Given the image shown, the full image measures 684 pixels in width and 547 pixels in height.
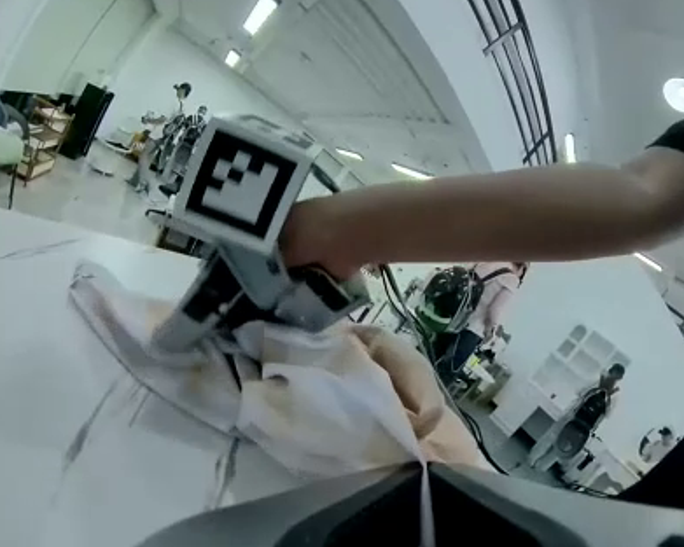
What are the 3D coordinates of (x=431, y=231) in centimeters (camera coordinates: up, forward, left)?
(2.9, 17.0, -5.7)

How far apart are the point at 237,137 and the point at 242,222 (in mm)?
48

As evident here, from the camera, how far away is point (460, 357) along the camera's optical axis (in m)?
1.655

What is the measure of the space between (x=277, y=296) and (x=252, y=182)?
79 millimetres

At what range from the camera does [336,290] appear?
0.660 ft

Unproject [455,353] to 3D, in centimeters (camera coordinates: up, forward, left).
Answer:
(-55.3, 166.4, -78.2)

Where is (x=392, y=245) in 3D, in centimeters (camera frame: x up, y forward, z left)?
(2.0, 18.1, -3.4)

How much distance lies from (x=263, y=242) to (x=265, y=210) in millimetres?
18

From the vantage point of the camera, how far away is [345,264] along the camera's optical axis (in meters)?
0.199

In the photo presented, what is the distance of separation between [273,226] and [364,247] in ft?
0.198

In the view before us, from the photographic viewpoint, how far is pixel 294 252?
0.635 feet

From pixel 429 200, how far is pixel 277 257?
0.338 ft

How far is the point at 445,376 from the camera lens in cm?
169.6

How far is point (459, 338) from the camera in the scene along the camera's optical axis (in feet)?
5.398

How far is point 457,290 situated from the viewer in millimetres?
1559

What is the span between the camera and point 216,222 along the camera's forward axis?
0.161m

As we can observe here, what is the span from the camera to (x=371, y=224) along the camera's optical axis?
0.583 feet
